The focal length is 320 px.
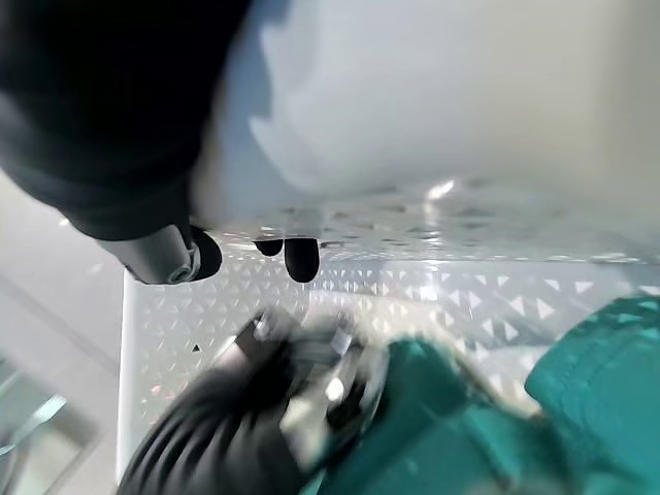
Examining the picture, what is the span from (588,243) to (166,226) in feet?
0.384

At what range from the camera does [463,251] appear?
0.146 m

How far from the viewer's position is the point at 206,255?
0.342ft

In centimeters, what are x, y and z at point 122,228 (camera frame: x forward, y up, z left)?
(6.8, 0.7, 4.0)

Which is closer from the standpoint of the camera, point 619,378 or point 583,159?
point 583,159

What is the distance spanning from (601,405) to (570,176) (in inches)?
4.80

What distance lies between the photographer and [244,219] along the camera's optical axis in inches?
3.09

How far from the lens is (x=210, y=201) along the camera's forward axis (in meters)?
0.072

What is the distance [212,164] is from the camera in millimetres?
63

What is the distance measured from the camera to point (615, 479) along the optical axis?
11.1cm

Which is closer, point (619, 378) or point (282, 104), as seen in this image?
point (282, 104)

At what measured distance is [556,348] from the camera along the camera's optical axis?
0.158 meters

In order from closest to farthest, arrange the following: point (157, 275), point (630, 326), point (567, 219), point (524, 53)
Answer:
point (524, 53), point (567, 219), point (157, 275), point (630, 326)

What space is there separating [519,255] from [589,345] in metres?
0.051

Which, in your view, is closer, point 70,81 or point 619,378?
point 70,81

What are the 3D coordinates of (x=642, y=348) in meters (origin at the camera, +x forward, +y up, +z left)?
(0.116, -0.031, -0.119)

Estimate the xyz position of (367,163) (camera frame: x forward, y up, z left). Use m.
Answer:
(0.051, 0.016, -0.008)

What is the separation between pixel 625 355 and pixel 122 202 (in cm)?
17.0

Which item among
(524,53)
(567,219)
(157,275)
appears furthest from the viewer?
(157,275)

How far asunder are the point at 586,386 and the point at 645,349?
0.081 ft

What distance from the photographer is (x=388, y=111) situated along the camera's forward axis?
0.047 metres

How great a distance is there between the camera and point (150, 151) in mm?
55
